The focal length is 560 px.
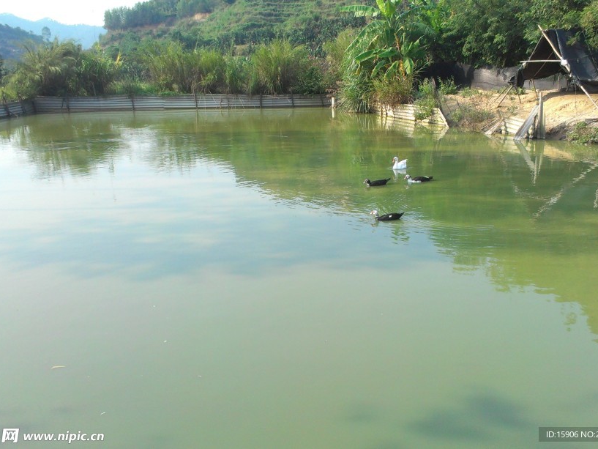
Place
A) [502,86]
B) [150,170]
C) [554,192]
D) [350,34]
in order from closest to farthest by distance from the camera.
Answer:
[554,192]
[150,170]
[502,86]
[350,34]

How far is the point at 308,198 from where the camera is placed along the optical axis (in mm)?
9221

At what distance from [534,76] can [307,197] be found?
11.1 metres

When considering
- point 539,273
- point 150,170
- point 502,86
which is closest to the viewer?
point 539,273

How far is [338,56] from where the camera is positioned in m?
27.8

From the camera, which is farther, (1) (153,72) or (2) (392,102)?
(1) (153,72)

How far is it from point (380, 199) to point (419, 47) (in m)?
14.8

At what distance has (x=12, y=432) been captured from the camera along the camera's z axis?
12.5ft

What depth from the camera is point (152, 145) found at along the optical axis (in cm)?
1630

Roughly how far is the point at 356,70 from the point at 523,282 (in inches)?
718

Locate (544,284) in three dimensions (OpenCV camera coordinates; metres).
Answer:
(2.51, 0.61, 5.62)

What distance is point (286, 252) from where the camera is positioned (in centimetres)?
673

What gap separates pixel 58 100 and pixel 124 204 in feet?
75.4

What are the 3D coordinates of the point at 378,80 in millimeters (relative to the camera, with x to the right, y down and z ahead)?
(3156, -5699, 22067)

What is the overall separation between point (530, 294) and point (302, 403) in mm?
2752

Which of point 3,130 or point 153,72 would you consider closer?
point 3,130

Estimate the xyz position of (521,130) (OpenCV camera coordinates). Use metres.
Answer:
(5.87, -2.49, 14.58)

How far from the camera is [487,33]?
19301 mm

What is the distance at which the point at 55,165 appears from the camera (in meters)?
13.1

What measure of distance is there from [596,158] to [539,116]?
9.75ft

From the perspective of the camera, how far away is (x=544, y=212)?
26.2 feet

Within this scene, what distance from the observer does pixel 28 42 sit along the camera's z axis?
2979 centimetres

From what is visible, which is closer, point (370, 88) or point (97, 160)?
point (97, 160)
